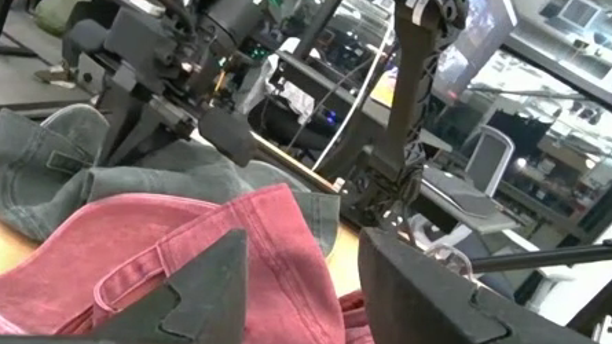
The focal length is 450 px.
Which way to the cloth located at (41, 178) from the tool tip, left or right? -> Left
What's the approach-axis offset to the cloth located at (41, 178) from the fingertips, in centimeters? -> ~25.5 cm
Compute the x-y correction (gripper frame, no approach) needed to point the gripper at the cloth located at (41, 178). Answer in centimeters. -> Left: 18.9 cm; down: 8.2 cm
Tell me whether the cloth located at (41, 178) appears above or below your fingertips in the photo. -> Above
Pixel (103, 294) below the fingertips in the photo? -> Yes
